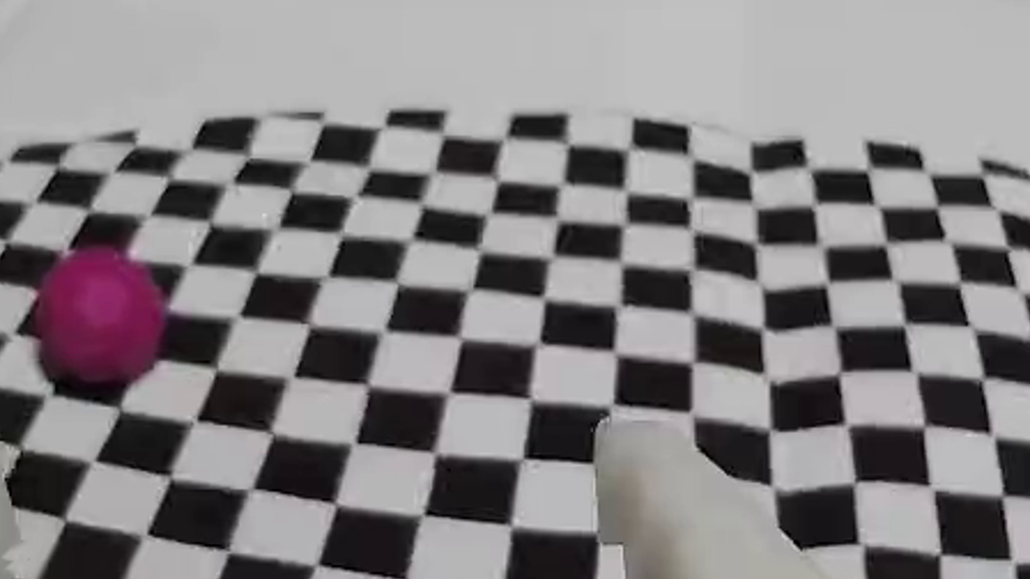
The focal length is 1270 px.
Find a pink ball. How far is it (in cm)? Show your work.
Position in the image: (97, 311)
Edge pixels: (98, 246), (98, 389)
Apparent span = 389 - 246 = 143 px
True span ~ 3.6 cm
Distance = focal length * true span / apparent span = 1270 * 3.6 / 143 = 32.0 cm
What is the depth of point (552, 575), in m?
0.264
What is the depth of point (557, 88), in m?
0.435
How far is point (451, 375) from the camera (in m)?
0.315
